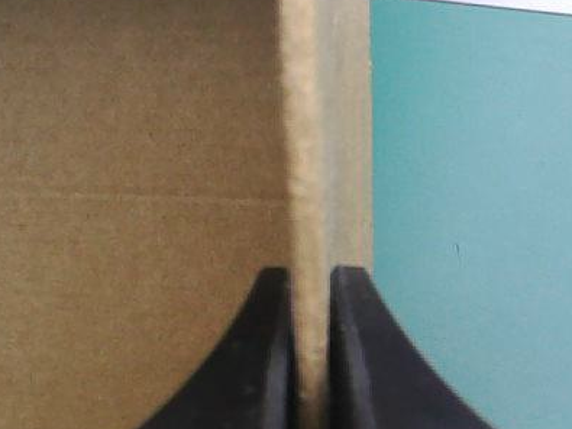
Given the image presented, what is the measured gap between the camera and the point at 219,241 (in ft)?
0.641

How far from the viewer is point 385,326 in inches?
3.90

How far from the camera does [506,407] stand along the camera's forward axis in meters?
0.458

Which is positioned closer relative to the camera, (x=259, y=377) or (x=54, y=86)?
(x=259, y=377)

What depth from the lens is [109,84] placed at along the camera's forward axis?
0.187m

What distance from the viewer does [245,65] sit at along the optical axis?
183 millimetres

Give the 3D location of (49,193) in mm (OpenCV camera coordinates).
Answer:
(-64, -6, 196)

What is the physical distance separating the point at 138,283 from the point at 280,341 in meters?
0.112

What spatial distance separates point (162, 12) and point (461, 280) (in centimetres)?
36.0

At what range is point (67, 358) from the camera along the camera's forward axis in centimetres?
20.6

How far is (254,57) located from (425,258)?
13.67 inches

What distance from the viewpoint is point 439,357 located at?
0.478 meters

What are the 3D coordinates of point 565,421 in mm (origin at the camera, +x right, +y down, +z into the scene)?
(169, 123, 448)

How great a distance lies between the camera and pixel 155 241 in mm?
197

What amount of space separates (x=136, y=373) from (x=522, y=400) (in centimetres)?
32.1

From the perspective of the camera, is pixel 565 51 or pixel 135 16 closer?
pixel 135 16

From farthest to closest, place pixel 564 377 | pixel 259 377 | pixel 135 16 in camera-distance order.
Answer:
pixel 564 377, pixel 135 16, pixel 259 377

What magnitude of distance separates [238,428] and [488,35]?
1.781 ft

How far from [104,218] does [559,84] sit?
1.429 ft

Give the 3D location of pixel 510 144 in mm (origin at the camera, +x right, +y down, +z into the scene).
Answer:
(166, -52, 524)

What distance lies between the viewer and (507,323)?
477mm

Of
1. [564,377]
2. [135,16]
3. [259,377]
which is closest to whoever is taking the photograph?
[259,377]
